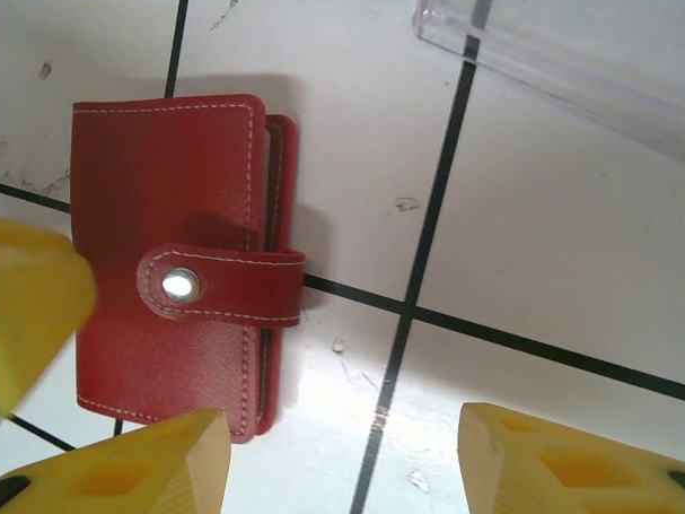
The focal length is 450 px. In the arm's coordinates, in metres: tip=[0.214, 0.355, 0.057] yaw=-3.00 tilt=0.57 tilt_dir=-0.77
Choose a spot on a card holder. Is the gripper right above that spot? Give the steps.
Card holder: at (175, 266)
Going straight down, the gripper lands at: (395, 374)
Error right in the picture ≈ -0.050 m
Error up in the picture ≈ 0.034 m
Picture right, in the arm's axes = (cos(yaw), sin(yaw)) = (cos(-3.00), sin(-3.00)) = (-0.990, -0.141)
Picture up, in the arm's axes = (-sin(yaw), cos(yaw)) = (0.141, -0.990)
Move = error right × picture right + error up × picture up = -0.050 × (-0.990, -0.141) + 0.034 × (0.141, -0.990) = (0.054, -0.027) m
New position = tip + move = (0.214, 0.355) + (0.054, -0.027) = (0.268, 0.328) m
Distance to move = √(0.054² + (-0.027)²) = 0.060 m
Lined up (within 0.02 m)? 0.060 ≥ 0.02, so no
